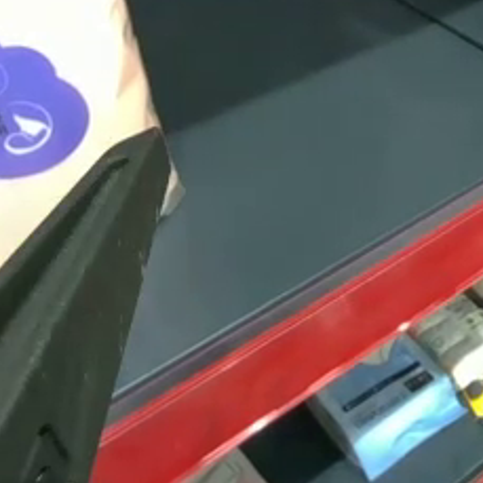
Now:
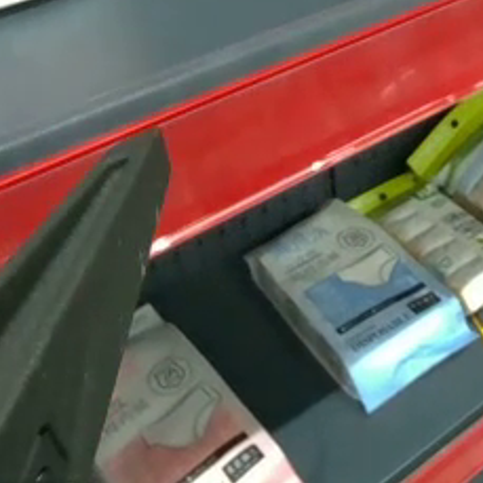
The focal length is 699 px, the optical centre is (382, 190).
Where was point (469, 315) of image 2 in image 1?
[459, 390]
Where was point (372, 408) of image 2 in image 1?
[373, 477]
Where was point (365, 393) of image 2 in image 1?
[368, 463]
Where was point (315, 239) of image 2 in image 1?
hidden
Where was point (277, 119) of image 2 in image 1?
[305, 344]
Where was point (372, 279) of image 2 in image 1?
[374, 359]
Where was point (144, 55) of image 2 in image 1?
[208, 302]
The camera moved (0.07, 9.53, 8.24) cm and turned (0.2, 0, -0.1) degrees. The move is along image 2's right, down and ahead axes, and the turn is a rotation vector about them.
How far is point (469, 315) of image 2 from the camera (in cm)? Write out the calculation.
In image 1: (459, 390)
Lens distortion: small
With the camera's turn undone = (459, 390) rotated by (-0.2, 0, 0.1) degrees = (459, 393)
Disparity in y = 393 - 315 = 78 px
Pixels from centre = 393 - 190 = 203 px
Depth = (focal length * move down - pixels from centre * move ahead) / disparity = (699 * 9.53 - 203 * 8.24) / 78 = (6661.47 - 1672.72) / 78 = 4988.75 / 78 = 64.0 cm
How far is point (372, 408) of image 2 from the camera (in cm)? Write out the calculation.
In image 1: (373, 477)
Lens distortion: small
With the camera's turn undone = (373, 477) rotated by (-0.2, 0, 0.1) degrees = (372, 480)
Disparity in y = 480 - 408 = 72 px
Pixels from centre = 480 - 190 = 290 px
Depth = (focal length * move down - pixels from centre * move ahead) / disparity = (699 * 9.53 - 290 * 8.24) / 72 = (6661.47 - 2389.6) / 72 = 4271.87 / 72 = 59.3 cm
